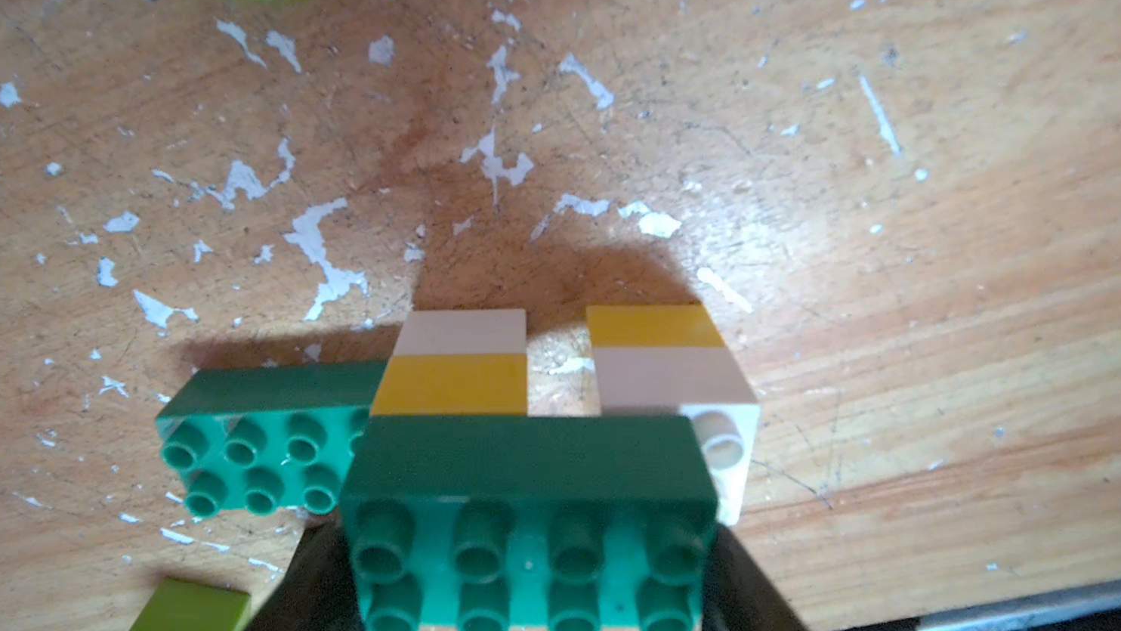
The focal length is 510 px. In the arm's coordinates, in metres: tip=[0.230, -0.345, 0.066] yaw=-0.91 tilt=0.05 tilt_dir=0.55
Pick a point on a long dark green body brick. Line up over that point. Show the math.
Long dark green body brick: pixel (516, 521)
Spot straight below the gripper: (522, 549)
Error right in the picture ≈ 0.000 m
Error up in the picture ≈ 0.014 m
Picture right, in the arm's axes = (cos(yaw), sin(yaw)) = (cos(-0.91), sin(-0.91)) = (0.614, -0.790)
Picture up, in the arm's axes = (-sin(yaw), cos(yaw)) = (0.790, 0.614)
Move = error right · picture right + error up · picture up = 0.000 · (0.614, -0.790) + 0.014 · (0.790, 0.614) = (0.011, 0.009) m
Goal = tip + move = (0.230, -0.345) + (0.011, 0.009) = (0.241, -0.336) m
Distance to move = √(0.011² + 0.009²) = 0.014 m
Lined up already (within 0.02 m)? 0.014 < 0.02, so yes
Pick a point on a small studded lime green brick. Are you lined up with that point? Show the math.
Small studded lime green brick: pixel (189, 625)
Spot straight below the gripper: (522, 549)
Error right in the picture ≈ -0.115 m
Error up in the picture ≈ -0.092 m
Picture right, in the arm's axes = (cos(yaw), sin(yaw)) = (cos(-0.91), sin(-0.91)) = (0.614, -0.790)
Picture up, in the arm's axes = (-sin(yaw), cos(yaw)) = (0.790, 0.614)
Move = error right · picture right + error up · picture up = -0.115 · (0.614, -0.790) + (-0.092) · (0.790, 0.614) = (-0.143, 0.034) m
Goal = tip + move = (0.230, -0.345) + (-0.143, 0.034) = (0.087, -0.311) m
Distance to move = √((-0.143)² + 0.034²) = 0.147 m
Lined up (within 0.02 m)? 0.147 ≥ 0.02, so no
